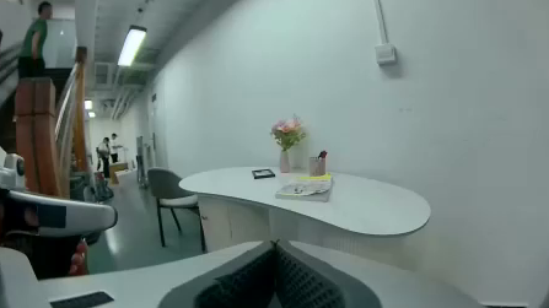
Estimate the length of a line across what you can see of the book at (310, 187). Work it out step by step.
Real span ≈ 19.5 cm
Endpoints: (283, 187), (332, 187)
Apparent span = 332 - 283 = 49 px
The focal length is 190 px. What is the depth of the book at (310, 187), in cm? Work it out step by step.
Depth = focal length × real span / apparent span = 190 × 19.5 / 49 = 75.6 cm
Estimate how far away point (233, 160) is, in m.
1.601
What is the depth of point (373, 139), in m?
0.865
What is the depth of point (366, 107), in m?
0.874
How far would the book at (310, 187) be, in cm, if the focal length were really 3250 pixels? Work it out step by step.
Depth = focal length × real span / apparent span = 3250 × 19.5 / 49 = 1293.4 cm
